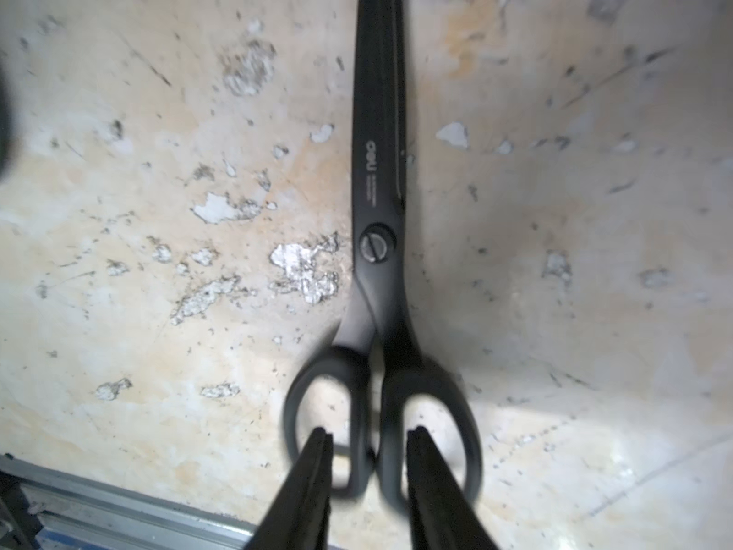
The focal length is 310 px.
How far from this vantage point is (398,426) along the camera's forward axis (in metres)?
0.092

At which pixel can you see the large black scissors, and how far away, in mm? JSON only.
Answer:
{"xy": [378, 190], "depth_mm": 84}

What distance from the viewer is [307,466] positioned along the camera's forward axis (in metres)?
0.080

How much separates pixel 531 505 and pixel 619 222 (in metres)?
0.104

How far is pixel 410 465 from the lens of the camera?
3.10 inches

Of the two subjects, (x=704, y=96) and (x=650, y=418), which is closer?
(x=704, y=96)

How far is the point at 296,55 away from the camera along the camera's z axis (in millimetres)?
76

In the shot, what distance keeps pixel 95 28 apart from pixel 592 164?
135 millimetres

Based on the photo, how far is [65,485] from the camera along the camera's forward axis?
0.182 metres

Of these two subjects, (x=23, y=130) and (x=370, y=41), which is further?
(x=23, y=130)

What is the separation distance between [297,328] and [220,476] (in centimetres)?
10.1

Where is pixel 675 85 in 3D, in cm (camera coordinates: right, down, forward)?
(6.7, -3.8, 7.0)

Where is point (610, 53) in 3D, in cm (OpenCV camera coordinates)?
(5.3, -4.5, 6.9)

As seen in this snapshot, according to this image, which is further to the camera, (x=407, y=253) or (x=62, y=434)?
(x=62, y=434)

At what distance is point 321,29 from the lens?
0.242 feet

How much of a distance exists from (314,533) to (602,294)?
0.313 feet

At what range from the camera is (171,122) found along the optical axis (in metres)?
0.087

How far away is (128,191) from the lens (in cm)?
9.7
